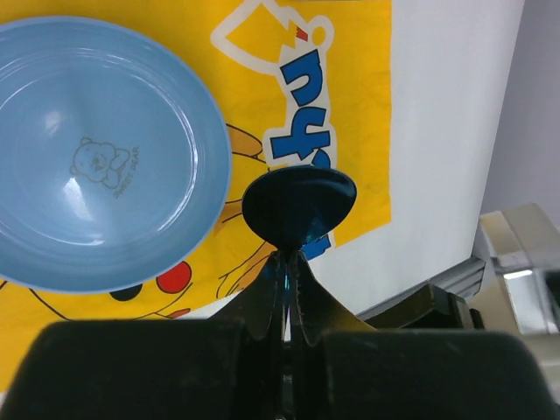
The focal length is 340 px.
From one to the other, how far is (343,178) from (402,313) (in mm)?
104

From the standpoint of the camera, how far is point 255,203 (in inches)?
5.05

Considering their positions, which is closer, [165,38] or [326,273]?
[165,38]

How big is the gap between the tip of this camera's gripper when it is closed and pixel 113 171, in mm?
189

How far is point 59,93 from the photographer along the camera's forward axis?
232mm

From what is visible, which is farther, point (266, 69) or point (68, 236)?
point (266, 69)

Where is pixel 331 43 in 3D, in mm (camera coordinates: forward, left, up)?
(328, -45, 162)

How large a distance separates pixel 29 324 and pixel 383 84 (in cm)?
41.1

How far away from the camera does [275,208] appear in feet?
0.424

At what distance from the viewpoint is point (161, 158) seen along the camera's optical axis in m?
0.284

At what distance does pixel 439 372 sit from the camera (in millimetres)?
30

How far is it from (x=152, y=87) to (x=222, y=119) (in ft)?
0.187

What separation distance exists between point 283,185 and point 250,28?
217 mm

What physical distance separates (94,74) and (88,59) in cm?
1.0

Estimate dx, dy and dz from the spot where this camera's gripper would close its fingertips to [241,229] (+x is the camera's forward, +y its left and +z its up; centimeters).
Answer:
(20.4, 4.5, -0.1)

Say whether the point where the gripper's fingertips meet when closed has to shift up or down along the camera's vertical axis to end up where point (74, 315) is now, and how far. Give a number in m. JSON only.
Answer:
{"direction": "down", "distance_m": 0.073}

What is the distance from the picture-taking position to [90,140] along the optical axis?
0.254m

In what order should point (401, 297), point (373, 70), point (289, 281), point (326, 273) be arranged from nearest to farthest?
point (289, 281), point (373, 70), point (326, 273), point (401, 297)

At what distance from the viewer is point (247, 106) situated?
308mm

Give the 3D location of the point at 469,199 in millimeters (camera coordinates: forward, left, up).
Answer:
(560, -305, 18)

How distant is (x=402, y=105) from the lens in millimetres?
407

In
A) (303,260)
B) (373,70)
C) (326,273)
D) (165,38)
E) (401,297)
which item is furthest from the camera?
(401,297)

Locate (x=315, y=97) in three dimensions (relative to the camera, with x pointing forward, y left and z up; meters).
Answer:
(0.341, -0.031, 0.113)

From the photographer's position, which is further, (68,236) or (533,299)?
(68,236)

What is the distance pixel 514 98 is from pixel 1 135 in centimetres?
63.7

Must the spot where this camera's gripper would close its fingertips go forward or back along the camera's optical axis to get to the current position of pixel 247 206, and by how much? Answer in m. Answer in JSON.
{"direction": "back", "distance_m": 0.020}

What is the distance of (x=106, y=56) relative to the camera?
235 mm
